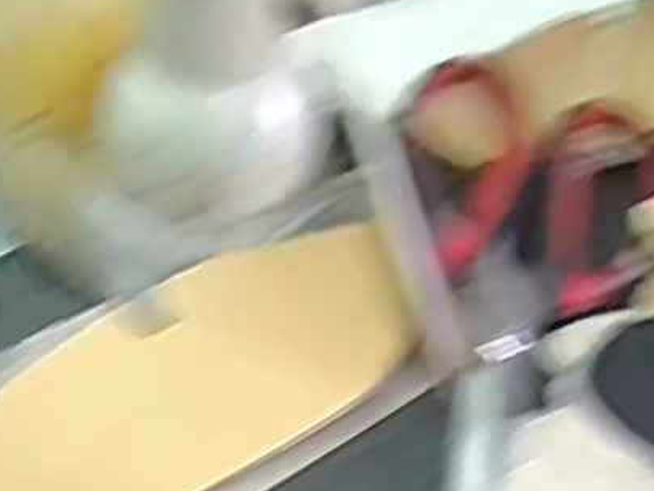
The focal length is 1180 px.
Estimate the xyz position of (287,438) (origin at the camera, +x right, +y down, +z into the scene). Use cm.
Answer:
(-1.2, 5.9, 35.9)

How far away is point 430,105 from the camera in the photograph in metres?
0.443

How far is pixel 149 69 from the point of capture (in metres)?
0.358

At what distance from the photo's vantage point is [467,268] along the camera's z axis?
395 mm

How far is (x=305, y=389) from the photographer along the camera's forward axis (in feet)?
1.186

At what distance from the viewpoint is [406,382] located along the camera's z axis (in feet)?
1.209

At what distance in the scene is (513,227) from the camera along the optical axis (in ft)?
1.333

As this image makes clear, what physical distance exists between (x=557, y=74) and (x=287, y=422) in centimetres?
17.8

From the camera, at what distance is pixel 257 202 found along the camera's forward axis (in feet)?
1.230

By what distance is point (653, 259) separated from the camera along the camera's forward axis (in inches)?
16.47

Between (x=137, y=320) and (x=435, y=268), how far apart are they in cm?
10.0

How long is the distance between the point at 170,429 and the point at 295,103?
0.110m

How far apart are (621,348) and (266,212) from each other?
0.127 meters

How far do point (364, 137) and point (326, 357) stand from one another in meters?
0.074

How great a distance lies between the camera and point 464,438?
1.204ft

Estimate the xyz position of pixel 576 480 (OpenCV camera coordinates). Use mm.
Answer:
(75, 72, 363)

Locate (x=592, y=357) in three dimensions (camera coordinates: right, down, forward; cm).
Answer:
(8.7, 3.7, 39.7)
